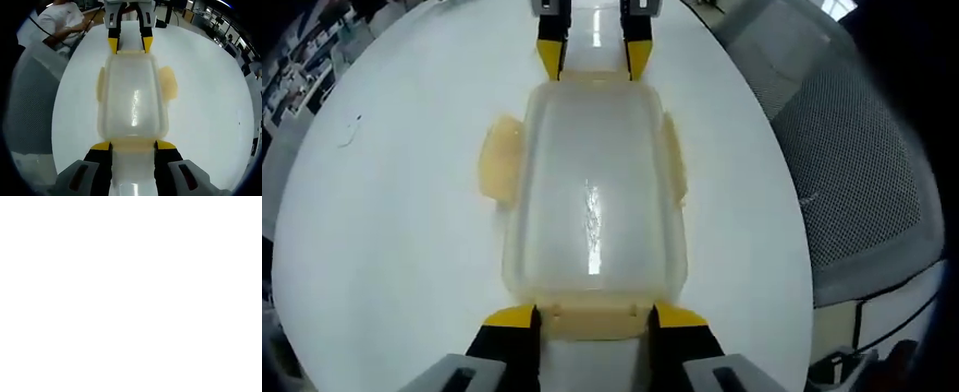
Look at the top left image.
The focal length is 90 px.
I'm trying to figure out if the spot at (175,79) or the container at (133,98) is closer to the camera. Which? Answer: the container at (133,98)
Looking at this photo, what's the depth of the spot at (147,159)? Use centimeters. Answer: 11.7 centimeters
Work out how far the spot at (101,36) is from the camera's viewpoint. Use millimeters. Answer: 226 millimeters
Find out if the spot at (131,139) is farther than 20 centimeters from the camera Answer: no
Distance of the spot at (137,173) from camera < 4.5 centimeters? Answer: no
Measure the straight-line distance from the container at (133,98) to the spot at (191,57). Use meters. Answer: 0.221 meters
